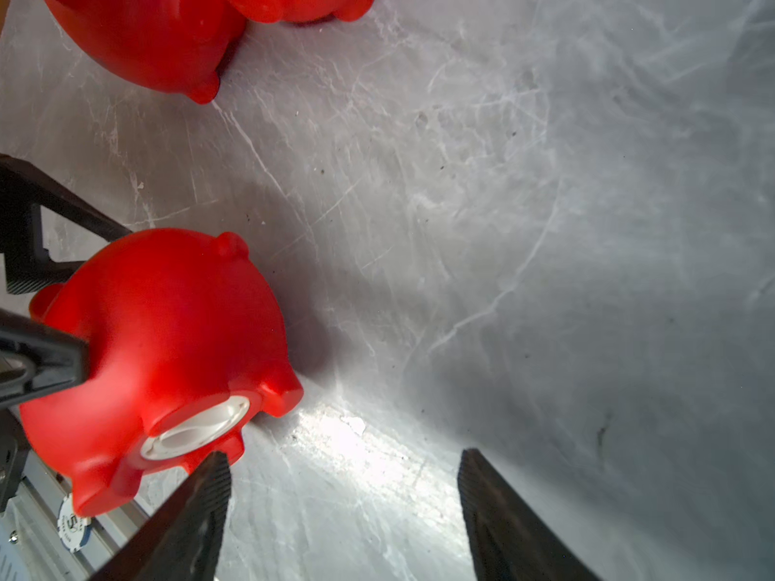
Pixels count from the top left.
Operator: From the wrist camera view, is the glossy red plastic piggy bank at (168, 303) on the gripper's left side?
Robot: yes
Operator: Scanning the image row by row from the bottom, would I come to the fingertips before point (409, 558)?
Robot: No.
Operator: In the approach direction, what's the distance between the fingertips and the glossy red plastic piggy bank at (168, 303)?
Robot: 1.7 inches from the fingertips.
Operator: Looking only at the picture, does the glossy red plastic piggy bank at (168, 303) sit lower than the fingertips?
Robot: No.
